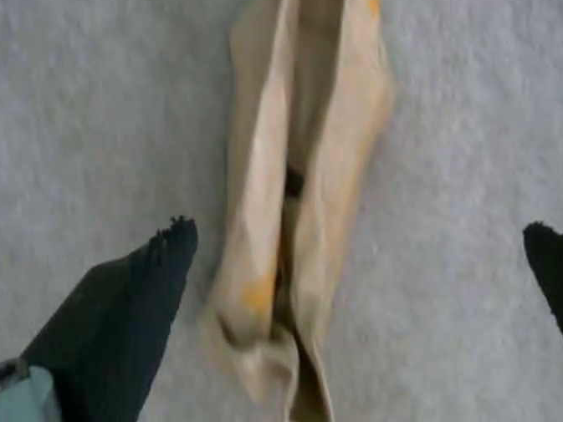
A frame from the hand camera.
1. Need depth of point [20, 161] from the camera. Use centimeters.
The camera is 19.6 centimeters from point [20, 161].
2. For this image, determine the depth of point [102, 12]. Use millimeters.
Depth: 200 millimeters.
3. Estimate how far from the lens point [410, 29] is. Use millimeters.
It's about 251 millimeters away.
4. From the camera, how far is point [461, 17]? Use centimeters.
26.2 centimeters or so.
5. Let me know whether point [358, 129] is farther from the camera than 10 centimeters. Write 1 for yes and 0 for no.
1
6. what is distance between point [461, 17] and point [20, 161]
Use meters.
That's roughly 0.256 meters.
